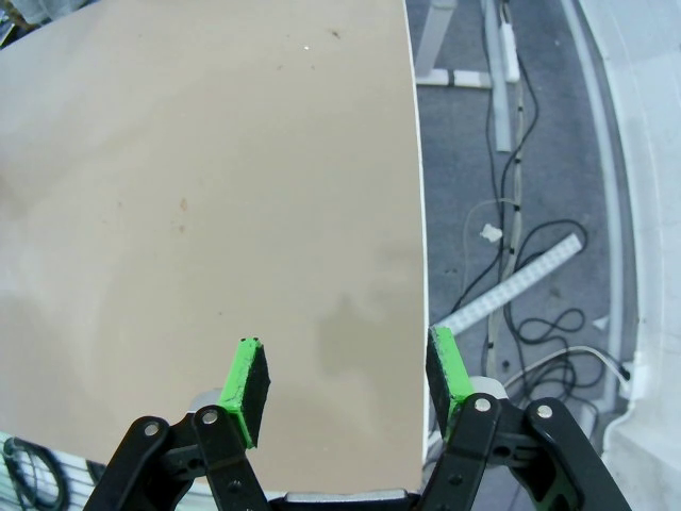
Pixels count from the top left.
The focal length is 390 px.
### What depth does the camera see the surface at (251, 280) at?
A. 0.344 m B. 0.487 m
A.

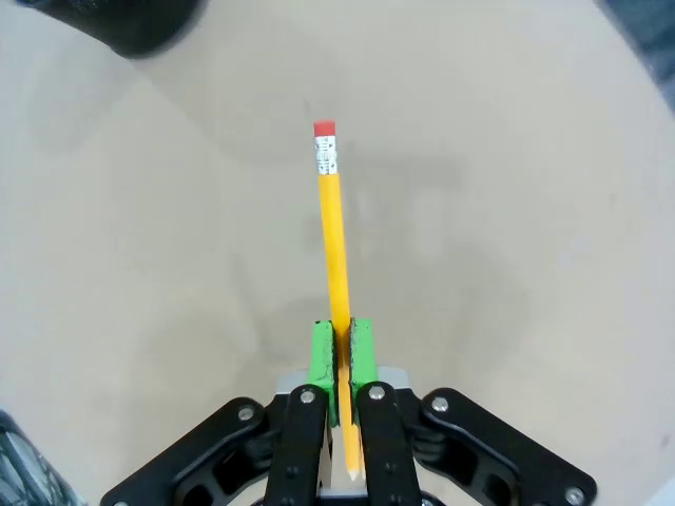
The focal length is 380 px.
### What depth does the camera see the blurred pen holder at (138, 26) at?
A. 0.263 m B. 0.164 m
B.

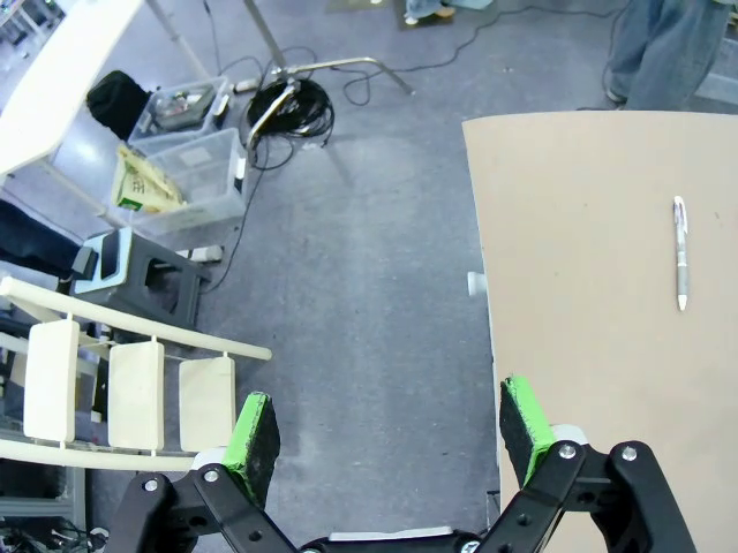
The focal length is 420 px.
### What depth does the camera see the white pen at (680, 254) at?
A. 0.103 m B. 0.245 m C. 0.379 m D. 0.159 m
C.

